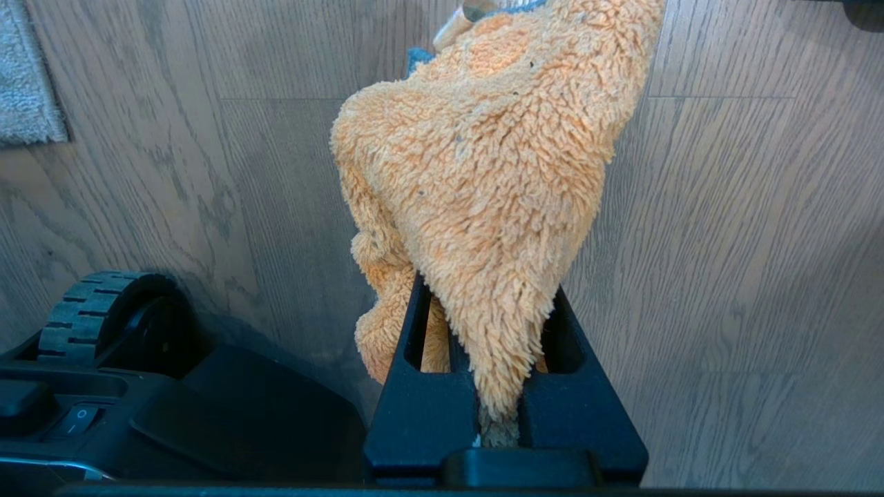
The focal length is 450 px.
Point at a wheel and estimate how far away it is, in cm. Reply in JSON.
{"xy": [102, 301], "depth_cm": 39.8}
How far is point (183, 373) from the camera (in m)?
0.51
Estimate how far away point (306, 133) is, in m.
0.41
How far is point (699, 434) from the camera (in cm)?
57.0
